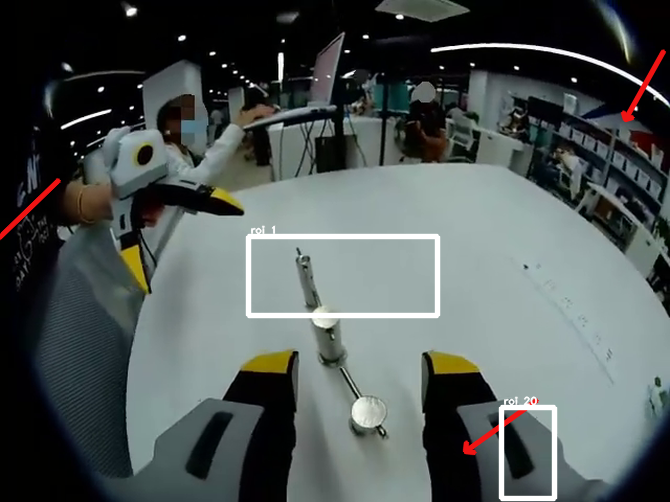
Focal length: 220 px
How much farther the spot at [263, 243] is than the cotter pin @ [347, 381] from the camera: 16.0cm.
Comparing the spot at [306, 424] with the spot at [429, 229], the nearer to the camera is the spot at [306, 424].
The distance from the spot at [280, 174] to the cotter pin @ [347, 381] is 201.3cm.
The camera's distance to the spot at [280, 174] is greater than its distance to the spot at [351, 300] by 163.9cm.
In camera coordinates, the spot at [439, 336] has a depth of 20.2cm.
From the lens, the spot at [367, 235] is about 33.8cm away.
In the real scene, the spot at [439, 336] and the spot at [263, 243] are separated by 27.8cm, point to point.
